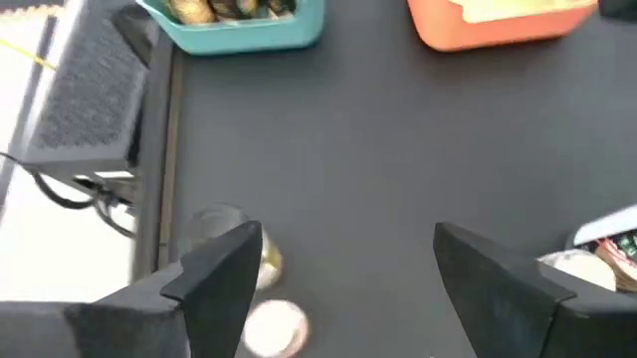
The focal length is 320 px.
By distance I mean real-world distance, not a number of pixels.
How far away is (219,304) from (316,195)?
0.797ft

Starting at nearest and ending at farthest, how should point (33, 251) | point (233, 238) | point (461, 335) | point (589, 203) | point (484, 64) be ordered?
point (233, 238), point (461, 335), point (589, 203), point (484, 64), point (33, 251)

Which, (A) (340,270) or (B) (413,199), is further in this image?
(B) (413,199)

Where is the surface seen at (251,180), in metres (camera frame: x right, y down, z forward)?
(-0.070, -0.002, 0.325)

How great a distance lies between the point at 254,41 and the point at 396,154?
8.35 inches

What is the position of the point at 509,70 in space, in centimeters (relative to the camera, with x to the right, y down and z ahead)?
(20.9, -12.5, 35.6)

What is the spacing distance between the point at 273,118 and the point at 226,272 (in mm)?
291

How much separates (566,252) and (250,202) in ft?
0.86

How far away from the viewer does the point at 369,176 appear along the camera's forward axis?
0.32 metres

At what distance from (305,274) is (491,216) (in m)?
0.18

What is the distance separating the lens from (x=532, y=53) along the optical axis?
36.3cm

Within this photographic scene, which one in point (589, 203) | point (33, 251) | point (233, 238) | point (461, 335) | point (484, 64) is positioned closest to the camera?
point (233, 238)

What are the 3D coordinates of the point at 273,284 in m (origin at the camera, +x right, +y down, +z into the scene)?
(-0.042, 0.090, 0.283)

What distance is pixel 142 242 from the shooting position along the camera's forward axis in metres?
0.29

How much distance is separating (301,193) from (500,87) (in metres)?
0.24

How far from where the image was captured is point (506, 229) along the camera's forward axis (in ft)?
0.95

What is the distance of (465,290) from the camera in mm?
86

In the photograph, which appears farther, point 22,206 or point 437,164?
point 22,206

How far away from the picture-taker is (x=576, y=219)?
28.9 centimetres

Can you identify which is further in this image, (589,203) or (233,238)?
(589,203)

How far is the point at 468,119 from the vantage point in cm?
33.6

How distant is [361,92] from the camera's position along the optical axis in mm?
358

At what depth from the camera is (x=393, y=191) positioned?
311mm
